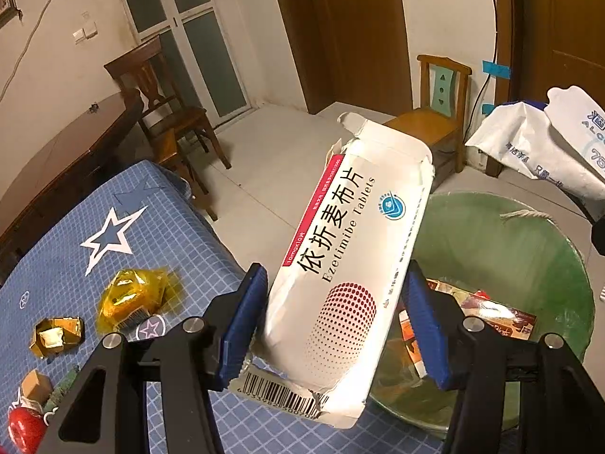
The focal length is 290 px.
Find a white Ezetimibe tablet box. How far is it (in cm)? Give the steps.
Location: (348, 278)
Endpoints: (287, 250), (400, 291)
Apparent span = √((400 − 287)² + (291 − 250)²) = 120 px
Actual span ≈ 4.6 cm
Depth = focal length × actual span ÷ apparent span = 290 × 4.6 ÷ 120 = 11.1 cm
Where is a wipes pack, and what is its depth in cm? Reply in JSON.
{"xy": [572, 159], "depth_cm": 9.4}
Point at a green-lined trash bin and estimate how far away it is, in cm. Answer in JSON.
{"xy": [515, 254], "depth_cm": 27.1}
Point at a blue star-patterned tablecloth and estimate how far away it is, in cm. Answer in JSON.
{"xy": [153, 230], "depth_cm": 34.1}
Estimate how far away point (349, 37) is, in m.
1.59
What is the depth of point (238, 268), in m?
0.29
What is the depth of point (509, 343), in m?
0.07
